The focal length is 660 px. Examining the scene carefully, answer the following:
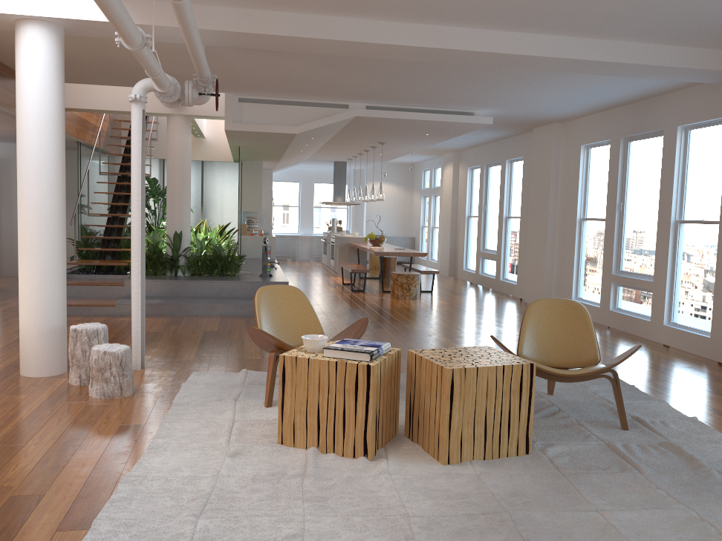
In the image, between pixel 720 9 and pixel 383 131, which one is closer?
pixel 720 9

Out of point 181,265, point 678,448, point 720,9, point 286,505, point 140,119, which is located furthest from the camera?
point 181,265

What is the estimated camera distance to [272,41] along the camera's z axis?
5.16 m

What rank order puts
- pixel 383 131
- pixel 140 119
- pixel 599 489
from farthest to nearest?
1. pixel 383 131
2. pixel 140 119
3. pixel 599 489

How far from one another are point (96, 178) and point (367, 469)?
9.59m

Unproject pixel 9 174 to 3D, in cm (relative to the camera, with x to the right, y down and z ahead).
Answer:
(-620, -169, 1168)

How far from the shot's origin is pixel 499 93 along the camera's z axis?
7.44 meters

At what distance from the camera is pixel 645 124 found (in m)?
7.50

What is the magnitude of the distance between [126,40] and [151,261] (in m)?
5.77

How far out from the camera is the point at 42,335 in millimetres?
4962

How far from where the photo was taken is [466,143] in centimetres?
1253

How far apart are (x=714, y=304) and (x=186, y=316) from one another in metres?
5.77

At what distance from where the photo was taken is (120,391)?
4494 mm

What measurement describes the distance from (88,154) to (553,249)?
7.53m

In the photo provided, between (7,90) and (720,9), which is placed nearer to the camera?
(720,9)

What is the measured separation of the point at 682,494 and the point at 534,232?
7222 millimetres

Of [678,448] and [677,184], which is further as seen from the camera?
[677,184]

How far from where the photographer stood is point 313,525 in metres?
2.72

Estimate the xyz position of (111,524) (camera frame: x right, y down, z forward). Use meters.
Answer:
(-1.01, 1.03, 2.68)

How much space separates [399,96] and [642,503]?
18.9 feet

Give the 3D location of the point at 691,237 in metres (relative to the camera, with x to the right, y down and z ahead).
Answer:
(3.43, -0.34, 6.80)

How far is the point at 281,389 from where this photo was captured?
142 inches

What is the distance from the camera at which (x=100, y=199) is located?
11734 millimetres
